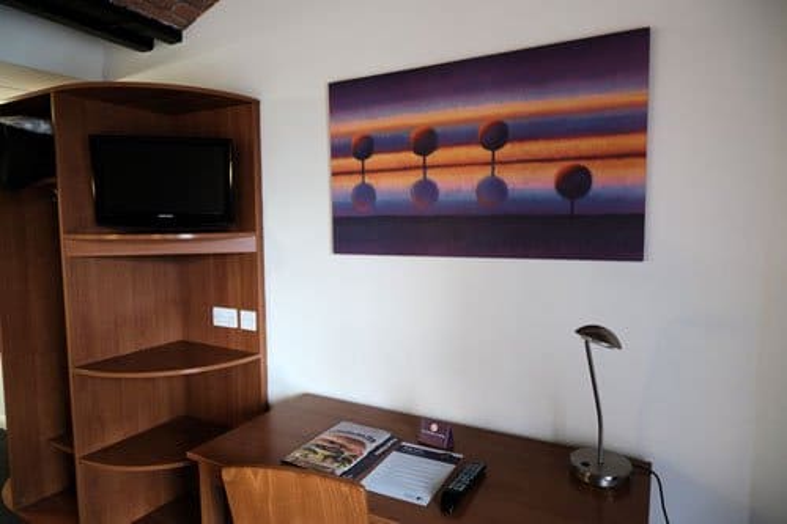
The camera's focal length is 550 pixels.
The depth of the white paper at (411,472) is 4.1 ft.
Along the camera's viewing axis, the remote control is 3.8 ft out.
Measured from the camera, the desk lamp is 4.1 ft away.
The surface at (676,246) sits 4.1 ft from the camera.
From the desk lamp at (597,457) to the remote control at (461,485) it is 1.1 ft.
